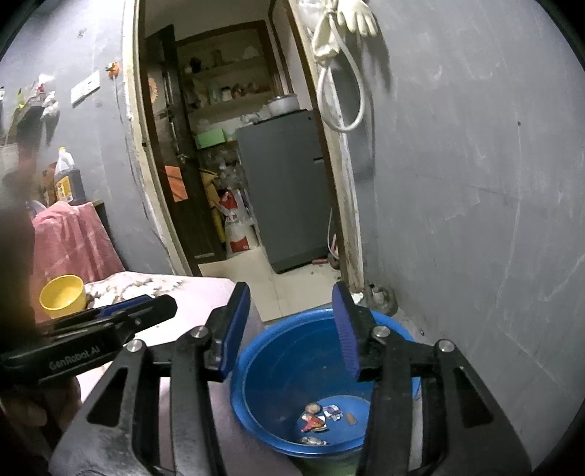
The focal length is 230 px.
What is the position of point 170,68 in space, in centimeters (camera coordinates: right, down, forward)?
(-88.3, -123.7, 117.7)

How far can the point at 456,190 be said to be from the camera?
16.59 inches

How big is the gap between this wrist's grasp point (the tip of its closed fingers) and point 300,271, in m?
1.196

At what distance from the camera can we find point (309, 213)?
123.5 centimetres

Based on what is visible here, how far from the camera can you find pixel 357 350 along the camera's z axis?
2.81 inches

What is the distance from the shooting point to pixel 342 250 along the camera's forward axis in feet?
3.279

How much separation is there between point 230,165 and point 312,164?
747 millimetres

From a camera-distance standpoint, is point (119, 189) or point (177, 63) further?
point (177, 63)

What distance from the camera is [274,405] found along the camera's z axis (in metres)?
0.328

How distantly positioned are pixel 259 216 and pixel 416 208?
0.795m

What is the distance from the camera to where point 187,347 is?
0.221 ft

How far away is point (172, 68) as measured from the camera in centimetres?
118.4

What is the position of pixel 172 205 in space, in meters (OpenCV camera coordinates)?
(-0.476, -0.113, 0.830)

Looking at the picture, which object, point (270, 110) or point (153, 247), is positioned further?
point (270, 110)

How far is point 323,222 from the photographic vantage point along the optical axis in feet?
4.148

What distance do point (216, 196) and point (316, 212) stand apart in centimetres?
83.0

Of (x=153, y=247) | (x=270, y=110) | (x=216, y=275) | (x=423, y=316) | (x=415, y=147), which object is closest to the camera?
(x=415, y=147)

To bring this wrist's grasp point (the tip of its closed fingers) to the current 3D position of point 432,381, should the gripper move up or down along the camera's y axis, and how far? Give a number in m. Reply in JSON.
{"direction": "down", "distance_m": 0.018}

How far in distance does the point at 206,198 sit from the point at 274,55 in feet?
4.692

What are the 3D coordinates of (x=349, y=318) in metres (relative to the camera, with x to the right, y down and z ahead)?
(0.026, 0.036, 0.088)

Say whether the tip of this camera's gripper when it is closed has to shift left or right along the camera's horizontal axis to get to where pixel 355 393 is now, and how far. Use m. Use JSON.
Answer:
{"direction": "right", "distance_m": 0.157}

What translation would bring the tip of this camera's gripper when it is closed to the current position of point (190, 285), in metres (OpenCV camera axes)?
(-0.197, 0.069, 0.283)

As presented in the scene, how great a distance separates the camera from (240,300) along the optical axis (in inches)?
4.02

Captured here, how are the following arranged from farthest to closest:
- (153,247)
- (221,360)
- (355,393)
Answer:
(153,247) → (355,393) → (221,360)

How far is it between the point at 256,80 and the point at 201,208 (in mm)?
1270

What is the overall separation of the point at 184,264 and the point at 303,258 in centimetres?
70.9

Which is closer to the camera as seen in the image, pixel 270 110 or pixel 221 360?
pixel 221 360
